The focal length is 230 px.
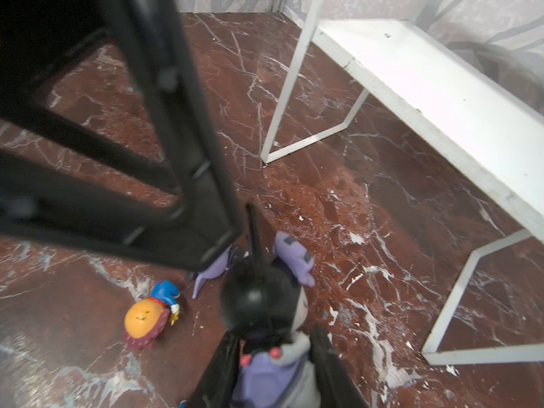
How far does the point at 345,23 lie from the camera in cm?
22.2

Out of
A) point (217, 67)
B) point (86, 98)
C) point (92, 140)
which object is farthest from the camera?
point (217, 67)

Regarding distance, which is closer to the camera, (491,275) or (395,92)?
(395,92)

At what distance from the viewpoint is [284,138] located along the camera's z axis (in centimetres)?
36.7

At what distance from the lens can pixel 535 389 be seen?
0.262m

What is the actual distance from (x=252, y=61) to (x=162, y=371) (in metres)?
0.490

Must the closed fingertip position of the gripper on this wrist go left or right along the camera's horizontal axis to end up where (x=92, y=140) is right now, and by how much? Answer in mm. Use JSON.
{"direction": "left", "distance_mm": 72}

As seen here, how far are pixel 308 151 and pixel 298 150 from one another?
0.061ft

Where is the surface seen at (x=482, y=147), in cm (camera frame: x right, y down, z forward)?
(14.6, -3.6, 15.9)

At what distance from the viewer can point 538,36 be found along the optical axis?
0.387 m

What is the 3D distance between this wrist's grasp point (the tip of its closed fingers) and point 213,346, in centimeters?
12.8

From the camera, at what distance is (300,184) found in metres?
0.324

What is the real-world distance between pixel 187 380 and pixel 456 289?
0.334 m

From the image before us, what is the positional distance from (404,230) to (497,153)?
0.189m

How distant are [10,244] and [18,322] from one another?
6.5cm

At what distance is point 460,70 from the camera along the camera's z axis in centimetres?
25.0

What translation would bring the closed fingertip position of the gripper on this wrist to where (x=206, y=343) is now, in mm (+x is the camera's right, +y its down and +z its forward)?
(-54, 60, 101)

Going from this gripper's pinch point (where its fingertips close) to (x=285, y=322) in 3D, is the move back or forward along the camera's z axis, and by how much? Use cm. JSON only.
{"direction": "back", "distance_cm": 2.1}

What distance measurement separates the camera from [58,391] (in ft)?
0.514

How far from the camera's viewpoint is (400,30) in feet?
0.868

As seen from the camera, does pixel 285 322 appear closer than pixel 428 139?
Yes

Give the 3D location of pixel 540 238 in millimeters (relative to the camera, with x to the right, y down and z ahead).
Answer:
(159, 19, 136)

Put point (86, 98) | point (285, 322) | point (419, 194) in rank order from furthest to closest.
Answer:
point (419, 194), point (86, 98), point (285, 322)

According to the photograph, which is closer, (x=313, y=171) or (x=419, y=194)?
(x=313, y=171)

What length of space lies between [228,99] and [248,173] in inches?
5.80

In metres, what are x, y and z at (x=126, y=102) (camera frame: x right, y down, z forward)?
(-0.197, -0.129, 0.312)

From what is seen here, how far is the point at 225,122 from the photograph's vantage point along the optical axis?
347 mm
